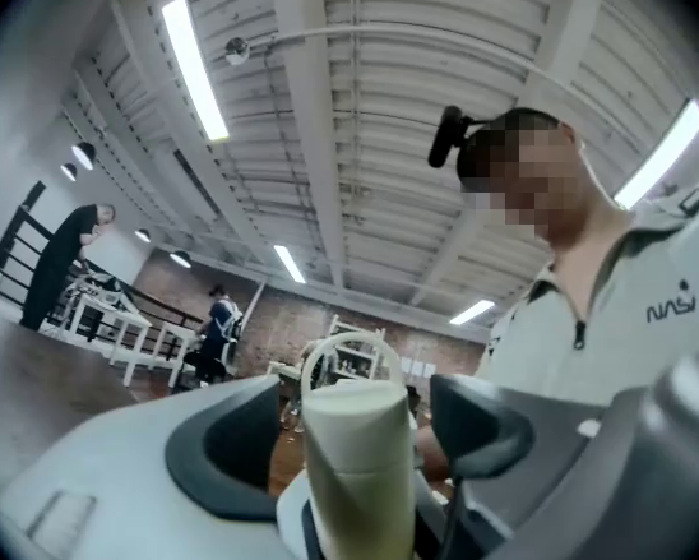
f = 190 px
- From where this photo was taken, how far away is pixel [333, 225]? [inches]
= 98.7
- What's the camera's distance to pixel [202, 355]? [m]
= 1.553
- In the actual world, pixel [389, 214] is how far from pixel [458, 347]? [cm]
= 350.6
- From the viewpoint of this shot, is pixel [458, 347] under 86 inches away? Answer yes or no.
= no
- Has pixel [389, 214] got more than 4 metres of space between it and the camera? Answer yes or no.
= no
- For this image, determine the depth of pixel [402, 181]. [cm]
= 185.1
